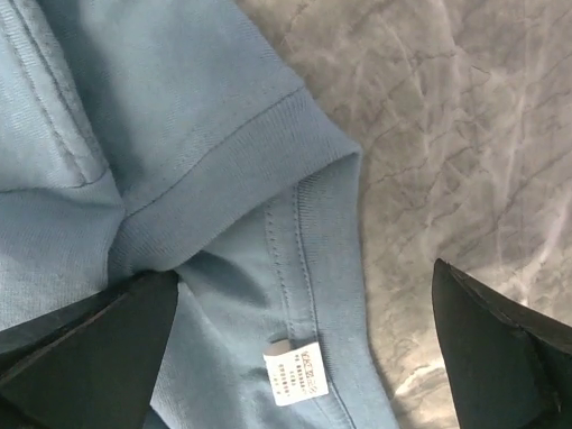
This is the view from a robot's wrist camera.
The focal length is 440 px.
Measured from the camera, the farther of the surface at column 82, row 346 and the surface at column 340, row 293 is the surface at column 340, row 293.
Measured from the camera, the farther of the surface at column 488, row 71 and the surface at column 339, row 282 is the surface at column 339, row 282.
The segment joining the surface at column 82, row 346 and the surface at column 39, row 265 has a length of 1.5 in.
The camera depth at the surface at column 571, row 217 is 5.3 in.
